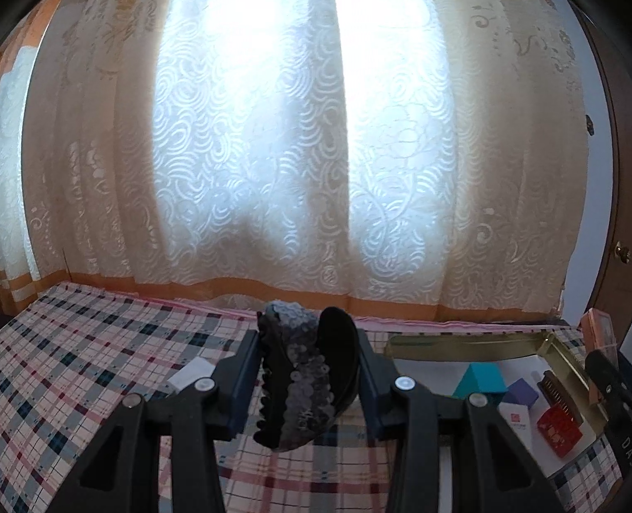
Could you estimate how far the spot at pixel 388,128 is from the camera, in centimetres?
27 centimetres

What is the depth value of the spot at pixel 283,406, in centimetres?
8 centimetres

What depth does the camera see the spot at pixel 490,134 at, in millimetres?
264 millimetres

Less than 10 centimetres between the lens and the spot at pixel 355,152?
No

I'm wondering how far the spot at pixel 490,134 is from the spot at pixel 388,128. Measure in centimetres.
16 centimetres

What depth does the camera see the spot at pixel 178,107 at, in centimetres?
25 centimetres

